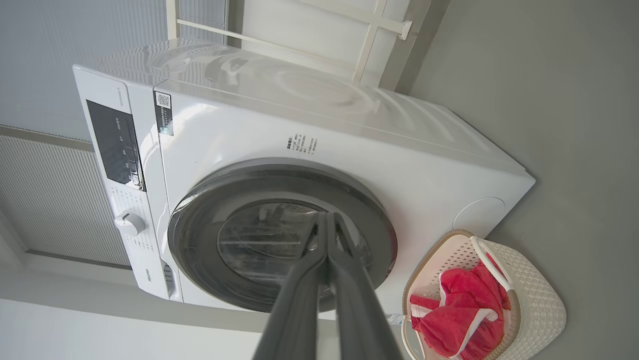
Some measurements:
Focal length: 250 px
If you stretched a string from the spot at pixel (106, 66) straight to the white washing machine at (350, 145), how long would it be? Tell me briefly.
Close to 404 mm.
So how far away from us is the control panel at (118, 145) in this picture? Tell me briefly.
Somewhere near 408 mm.
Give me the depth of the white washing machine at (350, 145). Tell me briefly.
Roughly 406 mm from the viewpoint.
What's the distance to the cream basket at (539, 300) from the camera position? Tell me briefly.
348 mm, roughly.
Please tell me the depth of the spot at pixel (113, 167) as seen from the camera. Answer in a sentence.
I'd estimate 430 mm.
